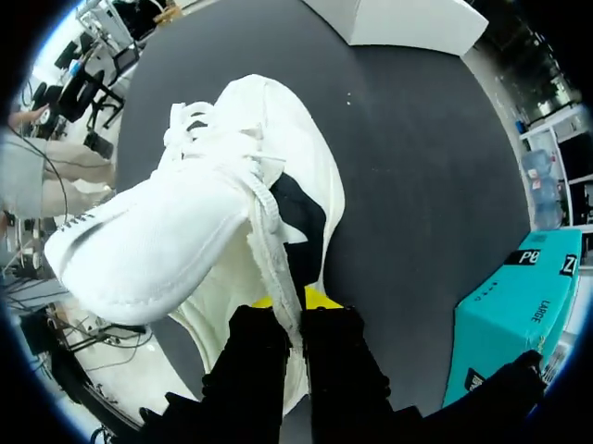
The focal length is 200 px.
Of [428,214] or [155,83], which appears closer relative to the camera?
[428,214]

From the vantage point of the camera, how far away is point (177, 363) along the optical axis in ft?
0.611

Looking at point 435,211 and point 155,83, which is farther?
point 155,83

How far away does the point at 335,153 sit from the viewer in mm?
193

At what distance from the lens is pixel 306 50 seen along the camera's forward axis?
204mm

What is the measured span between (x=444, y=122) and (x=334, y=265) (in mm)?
247

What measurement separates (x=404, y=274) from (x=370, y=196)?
0.093 m

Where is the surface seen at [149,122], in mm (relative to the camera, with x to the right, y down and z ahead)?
(-223, -144, 208)

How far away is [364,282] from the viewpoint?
0.185m

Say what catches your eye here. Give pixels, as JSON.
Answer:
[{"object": "teal lid", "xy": [519, 306]}, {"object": "shoe", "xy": [186, 240]}]

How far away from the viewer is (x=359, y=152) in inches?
7.57

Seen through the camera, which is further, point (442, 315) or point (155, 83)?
point (155, 83)

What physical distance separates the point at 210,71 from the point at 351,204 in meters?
0.272

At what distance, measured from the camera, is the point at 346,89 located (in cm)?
19.8

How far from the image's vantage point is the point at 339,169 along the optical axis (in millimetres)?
192

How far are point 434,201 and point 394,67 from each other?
7.95 inches

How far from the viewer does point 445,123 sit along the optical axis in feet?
0.628

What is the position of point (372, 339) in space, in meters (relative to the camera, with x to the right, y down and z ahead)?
(0.087, 0.139, 0.181)
